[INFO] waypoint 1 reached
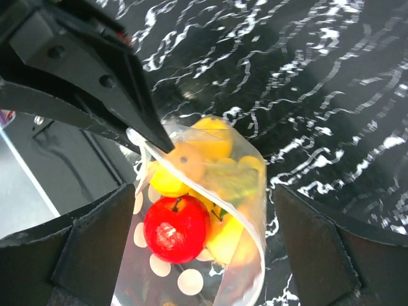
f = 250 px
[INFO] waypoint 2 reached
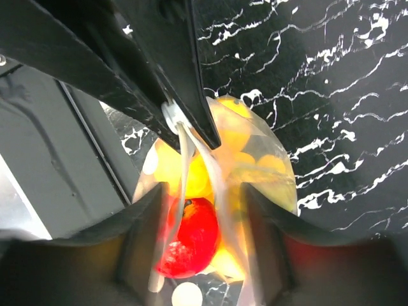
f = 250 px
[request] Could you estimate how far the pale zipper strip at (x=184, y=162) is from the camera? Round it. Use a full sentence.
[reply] The camera is separated from the pale zipper strip at (x=184, y=162) by 12 cm.
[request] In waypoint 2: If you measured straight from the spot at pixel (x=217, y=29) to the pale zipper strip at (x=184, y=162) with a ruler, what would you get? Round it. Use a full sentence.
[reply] The actual distance between the spot at pixel (x=217, y=29) and the pale zipper strip at (x=184, y=162) is close to 27 cm.
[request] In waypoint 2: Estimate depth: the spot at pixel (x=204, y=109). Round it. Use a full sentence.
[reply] Looking through the camera, the spot at pixel (x=204, y=109) is about 11 cm away.
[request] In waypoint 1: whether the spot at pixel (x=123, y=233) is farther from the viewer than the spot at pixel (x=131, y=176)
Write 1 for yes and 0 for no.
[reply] 0
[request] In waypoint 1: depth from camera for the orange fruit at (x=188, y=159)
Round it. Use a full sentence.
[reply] The distance between the camera and the orange fruit at (x=188, y=159) comes out to 22 cm.
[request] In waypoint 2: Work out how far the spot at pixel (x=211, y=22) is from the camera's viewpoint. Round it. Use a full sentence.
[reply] The camera is separated from the spot at pixel (x=211, y=22) by 33 cm.
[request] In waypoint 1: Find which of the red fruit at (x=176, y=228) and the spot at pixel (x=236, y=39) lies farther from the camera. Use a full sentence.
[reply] Of the red fruit at (x=176, y=228) and the spot at pixel (x=236, y=39), the one with the larger depth is the spot at pixel (x=236, y=39).
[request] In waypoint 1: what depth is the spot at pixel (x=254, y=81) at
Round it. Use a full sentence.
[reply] Relative to the camera, the spot at pixel (x=254, y=81) sits at a depth of 40 cm.
